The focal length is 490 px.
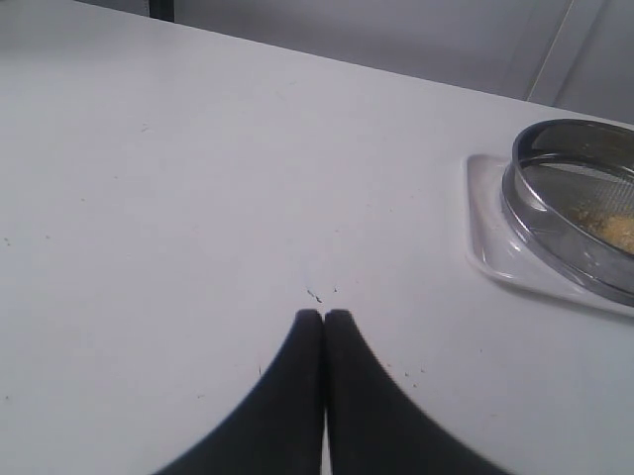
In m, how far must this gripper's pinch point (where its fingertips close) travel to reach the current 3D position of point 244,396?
0.173

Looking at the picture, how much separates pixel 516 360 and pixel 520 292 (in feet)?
0.224

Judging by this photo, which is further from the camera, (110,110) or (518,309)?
(110,110)

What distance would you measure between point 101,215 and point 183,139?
13.1 centimetres

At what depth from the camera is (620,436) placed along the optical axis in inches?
11.28

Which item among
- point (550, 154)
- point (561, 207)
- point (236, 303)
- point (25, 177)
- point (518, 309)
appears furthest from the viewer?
point (550, 154)

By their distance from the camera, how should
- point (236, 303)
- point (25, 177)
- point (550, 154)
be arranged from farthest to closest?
point (550, 154)
point (25, 177)
point (236, 303)

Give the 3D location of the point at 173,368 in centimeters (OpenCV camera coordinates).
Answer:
(-8.1, 8.8, 28.1)

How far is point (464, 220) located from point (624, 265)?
119 millimetres

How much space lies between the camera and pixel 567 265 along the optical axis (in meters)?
0.385

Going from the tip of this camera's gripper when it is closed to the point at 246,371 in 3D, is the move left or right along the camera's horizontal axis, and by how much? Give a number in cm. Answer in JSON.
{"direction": "left", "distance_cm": 4.2}

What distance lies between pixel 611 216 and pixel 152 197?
1.364 ft

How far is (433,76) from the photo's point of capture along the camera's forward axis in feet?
3.403

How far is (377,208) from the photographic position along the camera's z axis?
1.412ft

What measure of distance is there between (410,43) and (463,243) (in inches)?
27.91

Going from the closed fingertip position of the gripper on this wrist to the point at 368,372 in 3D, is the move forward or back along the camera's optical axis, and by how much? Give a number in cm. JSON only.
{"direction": "back", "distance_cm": 3.3}

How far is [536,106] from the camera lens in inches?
26.01

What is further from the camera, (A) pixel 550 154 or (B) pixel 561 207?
(A) pixel 550 154

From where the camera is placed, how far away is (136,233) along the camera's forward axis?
1.190 feet

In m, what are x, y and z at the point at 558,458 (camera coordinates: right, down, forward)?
(0.133, 0.134, 0.270)

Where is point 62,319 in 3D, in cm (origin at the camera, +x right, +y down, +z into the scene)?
(-15.2, 6.3, 29.7)

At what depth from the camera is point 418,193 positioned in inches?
18.03

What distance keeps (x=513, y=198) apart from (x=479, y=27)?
2.172ft

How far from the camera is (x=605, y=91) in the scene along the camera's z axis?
1002mm

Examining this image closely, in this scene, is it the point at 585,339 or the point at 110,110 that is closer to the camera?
the point at 585,339

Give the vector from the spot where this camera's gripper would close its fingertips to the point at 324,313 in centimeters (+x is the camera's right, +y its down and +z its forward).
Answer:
(0.4, 3.4, 20.7)

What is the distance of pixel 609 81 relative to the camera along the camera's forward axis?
0.989 metres
